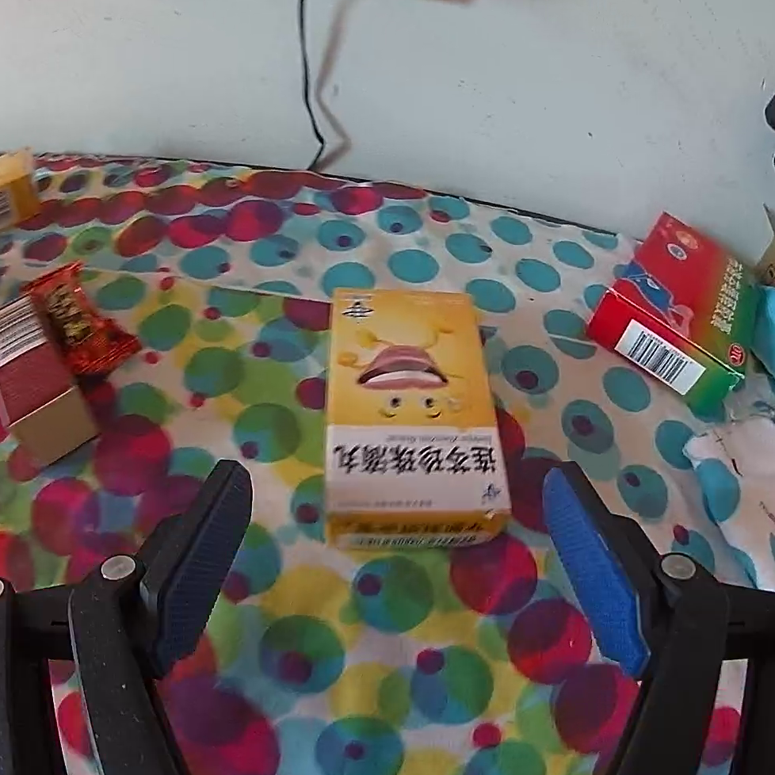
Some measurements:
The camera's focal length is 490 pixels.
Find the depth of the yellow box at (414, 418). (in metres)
0.141m

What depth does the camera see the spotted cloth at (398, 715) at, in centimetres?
10.8cm

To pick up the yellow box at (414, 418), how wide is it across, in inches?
2.0in

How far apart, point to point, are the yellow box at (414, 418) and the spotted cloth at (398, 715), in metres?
0.089m

